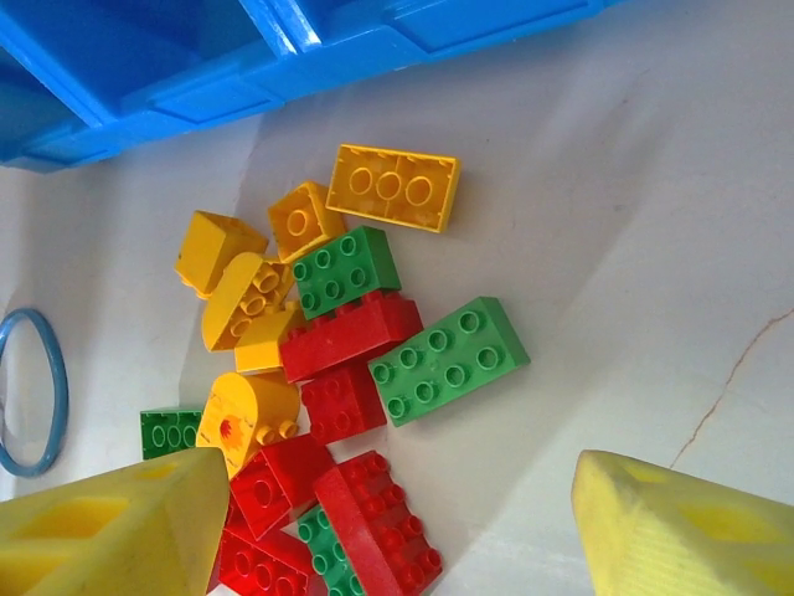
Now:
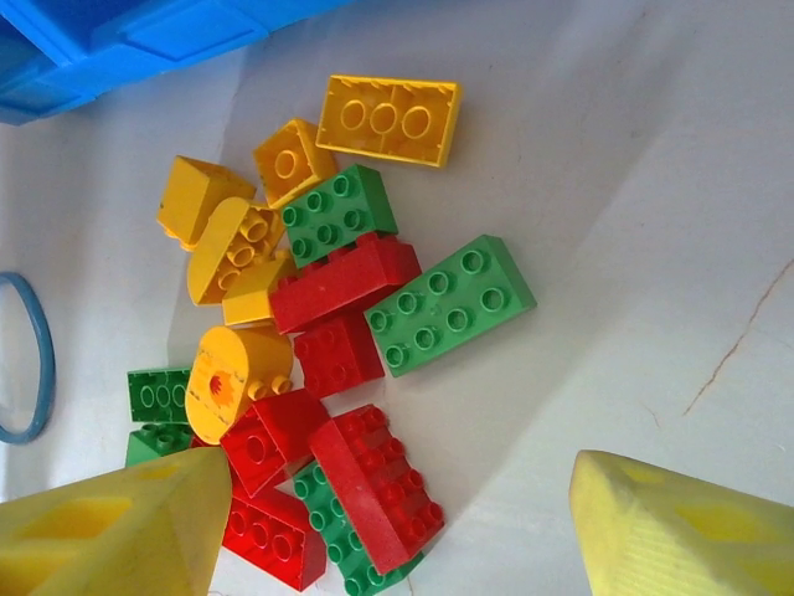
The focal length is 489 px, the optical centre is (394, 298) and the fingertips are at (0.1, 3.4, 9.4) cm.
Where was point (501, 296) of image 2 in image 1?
[496, 355]
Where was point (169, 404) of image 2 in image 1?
[179, 444]
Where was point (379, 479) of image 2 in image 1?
[379, 525]
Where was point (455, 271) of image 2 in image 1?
[454, 330]
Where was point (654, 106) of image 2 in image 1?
[636, 182]
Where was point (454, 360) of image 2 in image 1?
[452, 412]
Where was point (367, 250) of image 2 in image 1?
[372, 306]
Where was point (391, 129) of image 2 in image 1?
[395, 196]
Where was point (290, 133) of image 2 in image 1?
[302, 194]
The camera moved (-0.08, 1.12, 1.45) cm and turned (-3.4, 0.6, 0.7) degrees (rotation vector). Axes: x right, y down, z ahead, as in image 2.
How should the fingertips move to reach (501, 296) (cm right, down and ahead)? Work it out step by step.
Match in image 1: (496, 355)
Lens distortion: small
Without the rotation = (496, 355) rotated by (3.4, -0.6, -0.7) degrees = (491, 324)
Shift in y = 324 - 296 = 28 px
Pixels from centre = 324 - 298 = 26 px
Depth = (focal length * move down - pixels from centre * move ahead) / shift = (489 * 1.12 - 26 * 1.45) / 28 = (547.68 - 37.7) / 28 = 509.98 / 28 = 18.2 cm
Right of the camera = (x - centre x) * depth / focal length = (501 - 394) * 18.2 / 489 = 4.0 cm
Down from the camera = (y - centre y) * depth / focal length = (296 - 298) * 18.2 / 489 = -0.1 cm
From the fingertips = (right, down, depth) - fingertips = (4.0, -0.1, 18.2) - (0.1, 3.4, 9.4) = (3.9, -3.5, 8.8) cm
Would closing now pinch that exact spot? no
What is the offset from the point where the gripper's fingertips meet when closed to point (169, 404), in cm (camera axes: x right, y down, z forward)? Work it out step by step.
Match in image 1: (179, 444)
Lens distortion: small, but the point shifts too little to triangulate reliably
Estimated depth: about 28.4 cm
Right of the camera = (x - centre x) * depth / focal length = (169 - 394) * 28.4 / 489 = -13.1 cm
Down from the camera = (y - centre y) * depth / focal length = (404 - 298) * 28.4 / 489 = 6.2 cm
From the fingertips = (right, down, depth) - fingertips = (-13.1, 6.2, 28.4) - (0.1, 3.4, 9.4) = (-13.2, 2.8, 19.0) cm
Would closing now pinch that exact spot? no
